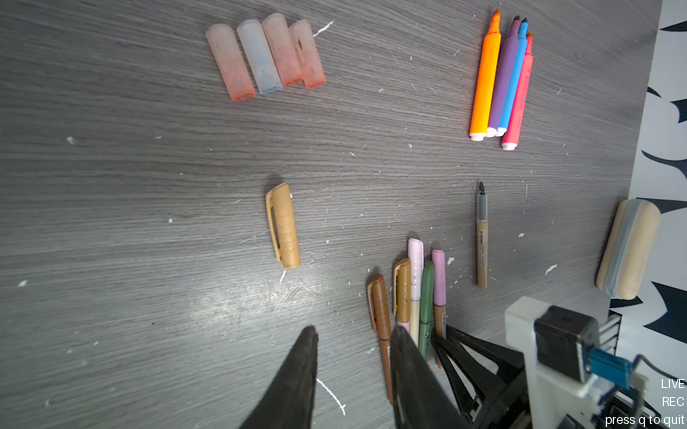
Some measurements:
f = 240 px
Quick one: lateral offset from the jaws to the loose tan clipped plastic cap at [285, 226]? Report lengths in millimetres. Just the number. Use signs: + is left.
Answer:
46
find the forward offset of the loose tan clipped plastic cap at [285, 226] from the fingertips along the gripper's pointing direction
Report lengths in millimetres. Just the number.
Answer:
84
